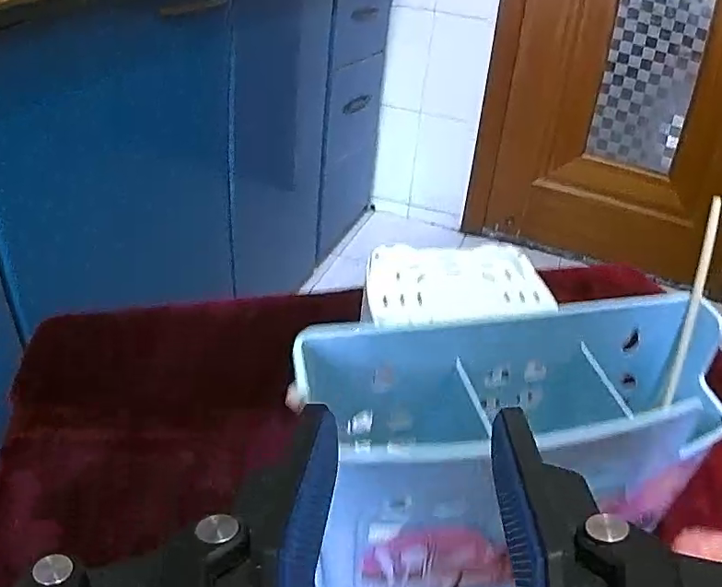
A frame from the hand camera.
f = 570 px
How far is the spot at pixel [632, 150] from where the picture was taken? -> Roughly 1406 millimeters.
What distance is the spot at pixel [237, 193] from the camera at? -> That's 976 millimeters.
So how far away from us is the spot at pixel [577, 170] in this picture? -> Maybe 1485 millimeters.
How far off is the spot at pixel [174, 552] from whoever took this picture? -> 74 millimeters or so.
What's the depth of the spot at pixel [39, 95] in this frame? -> Somewhere near 498 millimeters.
